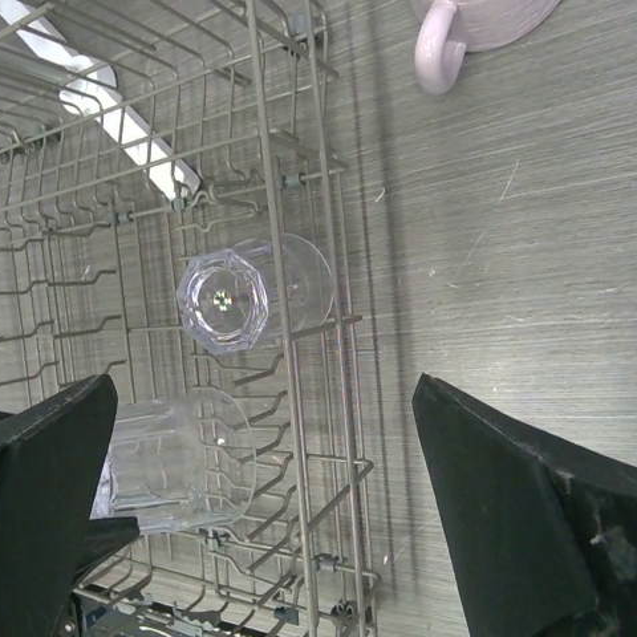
Q1. how far forward must the claw go to be level with the mug near (467, 25)
(Unit: metres) Round it. Digits only.
A1. 0.27

Q2. On which side, left or right, of the fingers is the mug near (467, 25)?
A2. right

